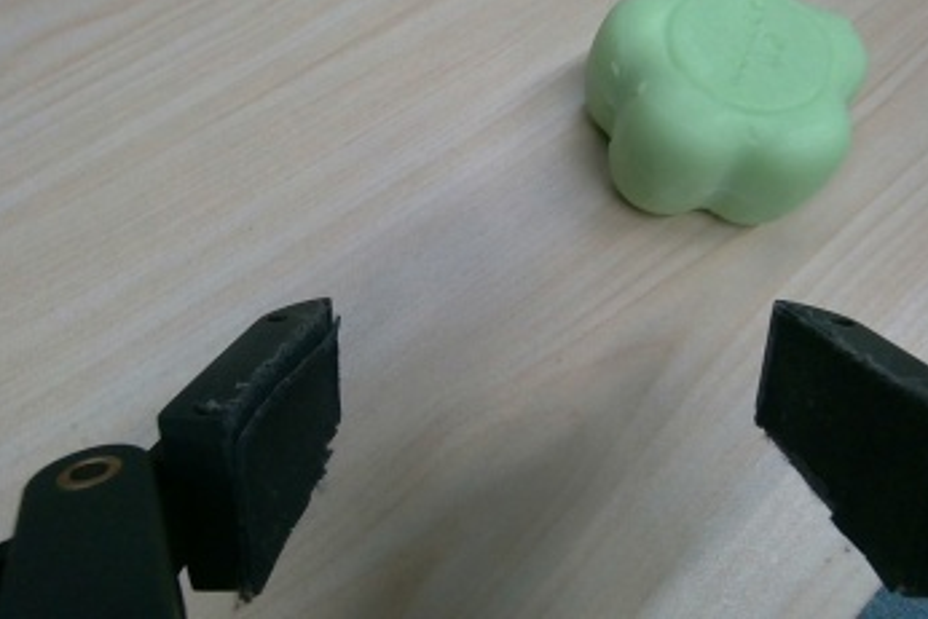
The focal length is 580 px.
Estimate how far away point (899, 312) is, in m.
0.148
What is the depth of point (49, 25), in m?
0.163
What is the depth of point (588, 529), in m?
0.125
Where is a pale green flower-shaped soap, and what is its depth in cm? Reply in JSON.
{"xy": [725, 68], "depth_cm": 12.7}
